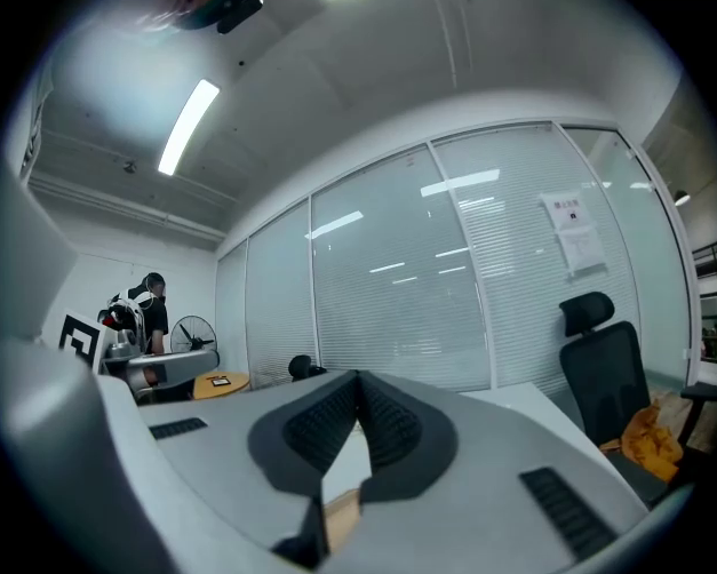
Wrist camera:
I wonder if the spot at pixel column 303, row 204 is further away from the camera than the spot at pixel column 375, row 261. (yes/no) -> yes
Need to know the nearer one: the spot at pixel column 406, row 199 or the spot at pixel column 224, row 173. Answer in a sentence. -> The spot at pixel column 406, row 199 is nearer.
Which is the more faraway one, the spot at pixel column 357, row 274 or the spot at pixel column 237, row 326? Answer in a sentence. -> It would be the spot at pixel column 237, row 326.
Measure the straight-line distance from the spot at pixel column 224, row 173 to the spot at pixel column 406, row 199. Tell me briefly. -> Around 10 ft.
